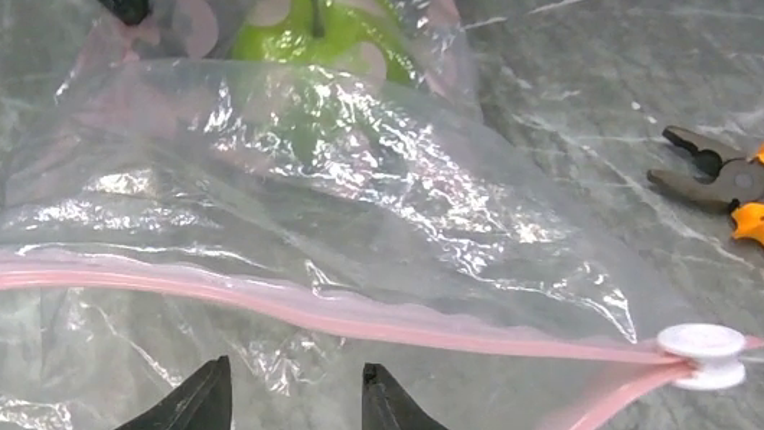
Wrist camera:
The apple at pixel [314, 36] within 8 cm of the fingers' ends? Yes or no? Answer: No
